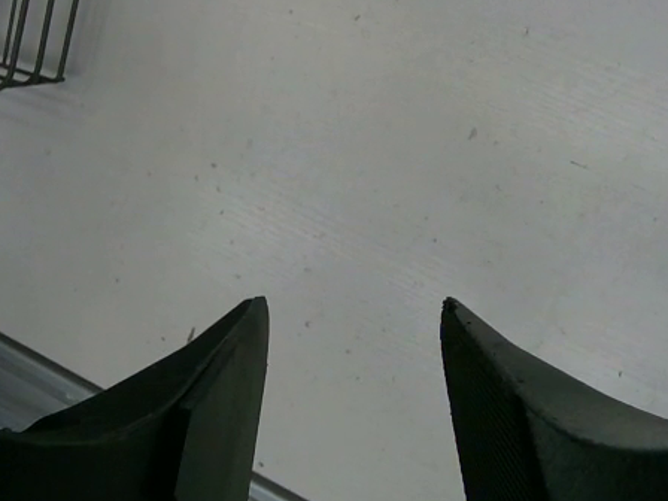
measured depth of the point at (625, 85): 12.4 inches
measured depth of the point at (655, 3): 12.0 inches
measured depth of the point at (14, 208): 17.5 inches
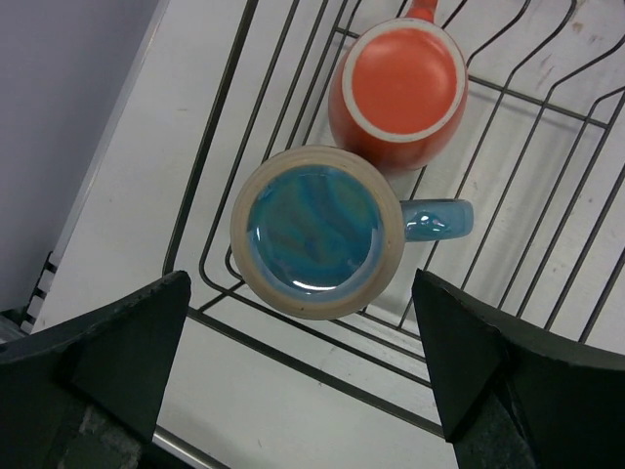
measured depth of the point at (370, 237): 6.8 inches
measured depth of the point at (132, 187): 13.3 inches
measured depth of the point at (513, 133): 11.4 inches
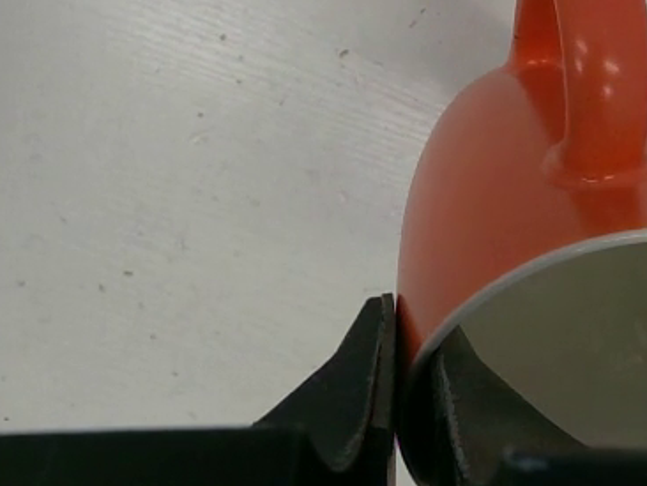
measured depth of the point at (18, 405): 14.0 inches
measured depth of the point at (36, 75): 10.7 inches
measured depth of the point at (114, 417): 13.7 inches
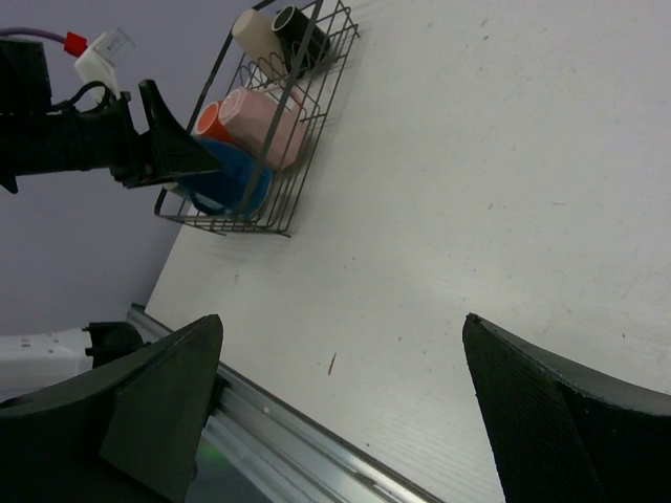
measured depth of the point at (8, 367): 17.8 inches
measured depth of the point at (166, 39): 31.5 inches
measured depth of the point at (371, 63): 24.2 inches
